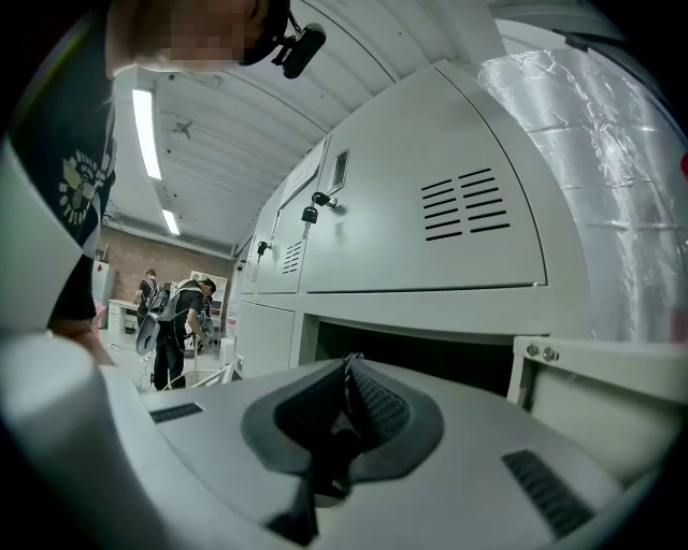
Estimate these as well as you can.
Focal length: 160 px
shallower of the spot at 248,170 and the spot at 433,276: The spot at 433,276.
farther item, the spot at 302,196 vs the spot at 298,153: The spot at 298,153.
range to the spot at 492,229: 9 centimeters.
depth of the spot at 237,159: 143 centimeters.
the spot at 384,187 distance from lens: 18 centimeters.
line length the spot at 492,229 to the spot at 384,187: 13 centimeters.
